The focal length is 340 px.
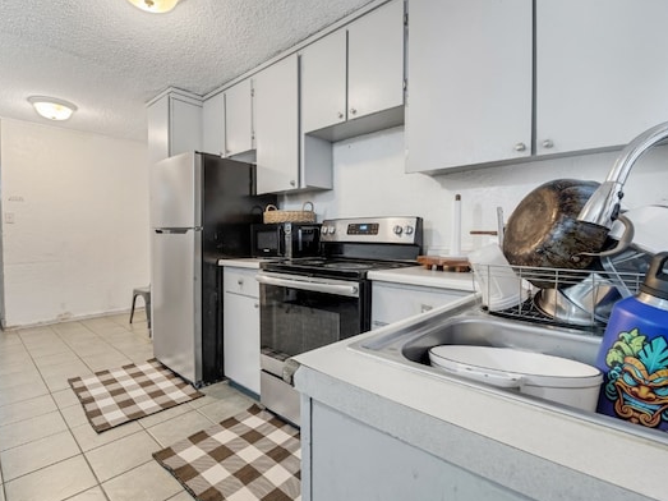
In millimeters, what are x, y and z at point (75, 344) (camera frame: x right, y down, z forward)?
(-2394, 868, 3047)

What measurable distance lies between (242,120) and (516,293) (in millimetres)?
2347

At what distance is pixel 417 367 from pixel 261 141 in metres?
2.23

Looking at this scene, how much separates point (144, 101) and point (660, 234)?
362 cm

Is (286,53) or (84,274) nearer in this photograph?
(286,53)

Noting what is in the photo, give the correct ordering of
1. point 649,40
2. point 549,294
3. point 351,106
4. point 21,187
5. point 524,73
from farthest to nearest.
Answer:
point 21,187 → point 351,106 → point 524,73 → point 649,40 → point 549,294

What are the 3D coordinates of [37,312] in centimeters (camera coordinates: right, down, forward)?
(-327, 68, 361)

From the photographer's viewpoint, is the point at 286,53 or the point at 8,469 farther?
the point at 286,53

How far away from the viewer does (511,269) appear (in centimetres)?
78

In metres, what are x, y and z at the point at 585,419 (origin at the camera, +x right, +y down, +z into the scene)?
(0.26, 0.17, 0.36)

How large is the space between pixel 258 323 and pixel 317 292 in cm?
58

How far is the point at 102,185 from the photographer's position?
4.09 m

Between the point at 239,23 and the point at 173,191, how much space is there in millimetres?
1132

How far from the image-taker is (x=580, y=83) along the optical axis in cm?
128

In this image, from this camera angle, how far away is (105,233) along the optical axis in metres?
4.11

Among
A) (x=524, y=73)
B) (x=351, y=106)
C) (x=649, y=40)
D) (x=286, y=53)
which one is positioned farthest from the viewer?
(x=286, y=53)

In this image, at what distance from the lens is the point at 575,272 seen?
0.69 m

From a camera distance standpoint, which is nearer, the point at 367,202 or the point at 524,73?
the point at 524,73

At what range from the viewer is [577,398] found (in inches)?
18.4

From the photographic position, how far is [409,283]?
137cm

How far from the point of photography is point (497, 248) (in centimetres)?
91

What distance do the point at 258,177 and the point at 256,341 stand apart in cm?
115

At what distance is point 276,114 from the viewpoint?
7.56ft
